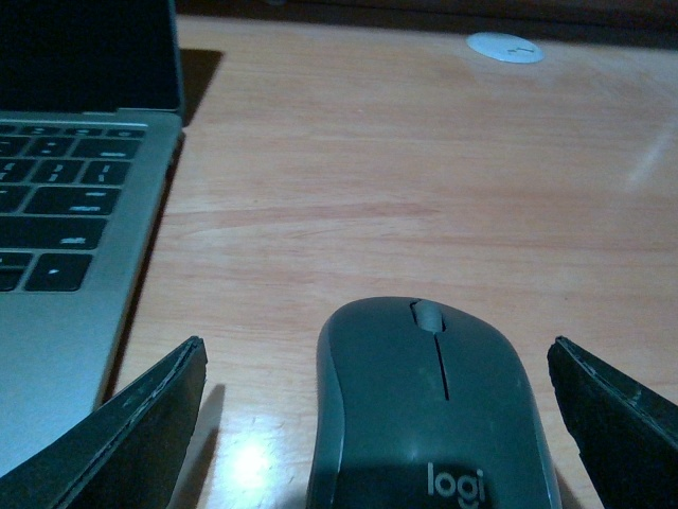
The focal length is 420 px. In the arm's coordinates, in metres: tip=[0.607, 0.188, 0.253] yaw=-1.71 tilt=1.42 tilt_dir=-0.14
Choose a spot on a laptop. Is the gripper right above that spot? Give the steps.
Laptop: pixel (64, 213)
Going straight down, the gripper lands at: (371, 361)
Gap right in the picture ~ -0.111 m
Gap up in the picture ~ 0.067 m
Picture right, in the arm's axes = (cos(yaw), sin(yaw)) = (cos(-1.71), sin(-1.71)) = (-0.139, -0.990)
Picture up, in the arm's axes = (-sin(yaw), cos(yaw)) = (0.990, -0.139)
Move = gap right * picture right + gap up * picture up = -0.111 * (-0.139, -0.990) + 0.067 * (0.990, -0.139) = (0.082, 0.101) m
Target = tip + move = (0.607, 0.188) + (0.082, 0.101) = (0.689, 0.289) m
Length of the move = sqrt(0.082**2 + 0.101**2) = 0.130 m
Lined up (within 0.02 m)? 0.130 >= 0.02, so no
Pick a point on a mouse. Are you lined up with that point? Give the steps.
Mouse: pixel (429, 409)
Going straight down, the gripper lands at: (371, 361)
Gap right in the picture ~ 0.012 m
Gap up in the picture ~ -0.013 m
Picture right, in the arm's axes = (cos(yaw), sin(yaw)) = (cos(-1.71), sin(-1.71)) = (-0.139, -0.990)
Picture up, in the arm's axes = (-sin(yaw), cos(yaw)) = (0.990, -0.139)
Move = gap right * picture right + gap up * picture up = 0.012 * (-0.139, -0.990) + (-0.013) * (0.990, -0.139) = (-0.015, -0.010) m
Target = tip + move = (0.607, 0.188) + (-0.015, -0.010) = (0.592, 0.178) m
Length of the move = sqrt((-0.015)**2 + (-0.010)**2) = 0.018 m
Lined up (within 0.02 m)? 0.018 < 0.02, so yes
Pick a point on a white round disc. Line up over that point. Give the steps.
White round disc: pixel (504, 48)
Going straight down, the gripper lands at: (371, 361)
Gap right in the picture ~ 0.136 m
Gap up in the picture ~ 0.344 m
Picture right, in the arm's axes = (cos(yaw), sin(yaw)) = (cos(-1.71), sin(-1.71)) = (-0.139, -0.990)
Picture up, in the arm's axes = (-sin(yaw), cos(yaw)) = (0.990, -0.139)
Move = gap right * picture right + gap up * picture up = 0.136 * (-0.139, -0.990) + 0.344 * (0.990, -0.139) = (0.322, -0.182) m
Target = tip + move = (0.607, 0.188) + (0.322, -0.182) = (0.929, 0.006) m
Length of the move = sqrt(0.322**2 + (-0.182)**2) = 0.370 m
Lined up already (within 0.02 m)? 0.370 >= 0.02, so no
